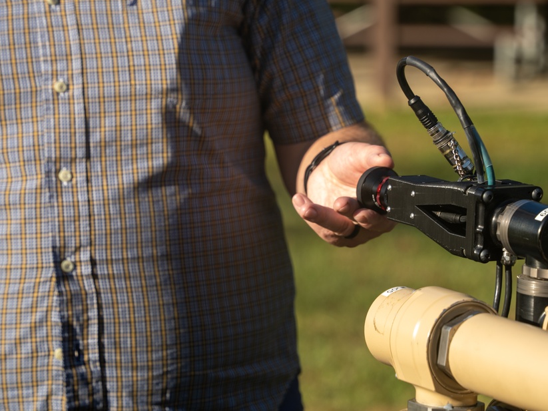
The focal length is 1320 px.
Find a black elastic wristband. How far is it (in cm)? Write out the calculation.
Position in the image: (317, 162)
Opposite edges: (303, 189), (335, 141)
Span in pixels = √((335 − 303)² + (189 − 141)²) = 58 px
True span ≈ 6.2 cm
Depth = focal length × true span ÷ span in pixels = 1320 × 6.2 ÷ 58 = 141.1 cm
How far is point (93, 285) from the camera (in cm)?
133.3
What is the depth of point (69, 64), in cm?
133.8
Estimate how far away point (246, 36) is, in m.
1.434
